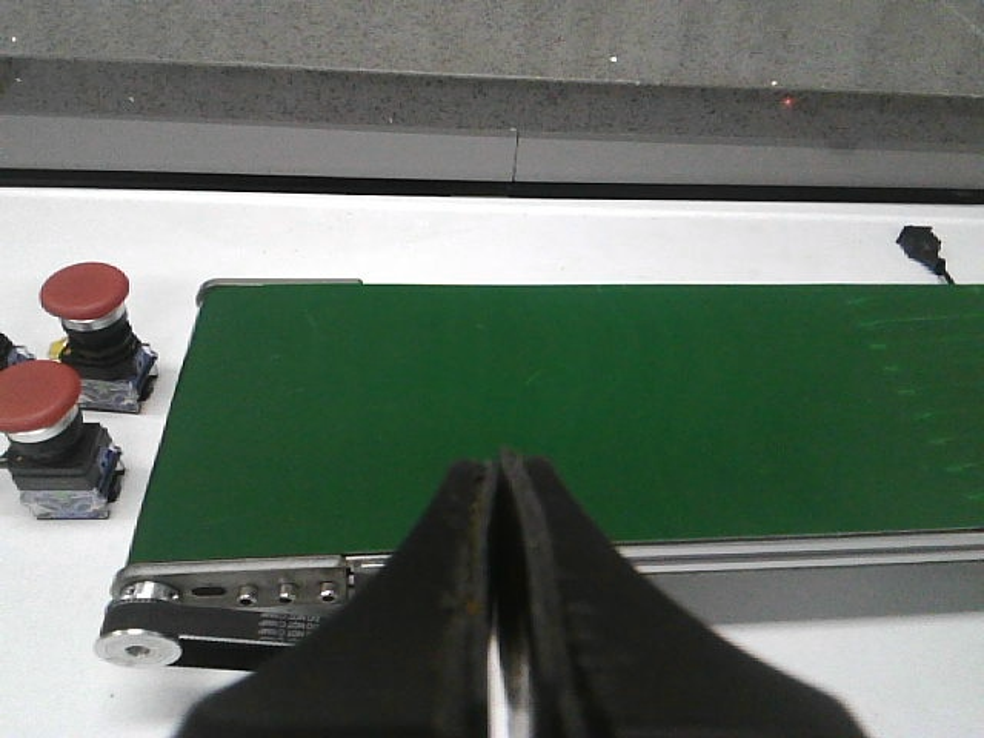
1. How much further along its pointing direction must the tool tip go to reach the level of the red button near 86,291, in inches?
Estimated 9.8 inches.
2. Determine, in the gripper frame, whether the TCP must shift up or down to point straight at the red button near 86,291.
Go down.
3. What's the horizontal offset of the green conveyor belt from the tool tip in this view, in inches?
Something like 3.7 inches right.
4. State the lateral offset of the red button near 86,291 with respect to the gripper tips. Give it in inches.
Close to 7.4 inches left.
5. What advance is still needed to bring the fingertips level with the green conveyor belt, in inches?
Something like 8.3 inches.
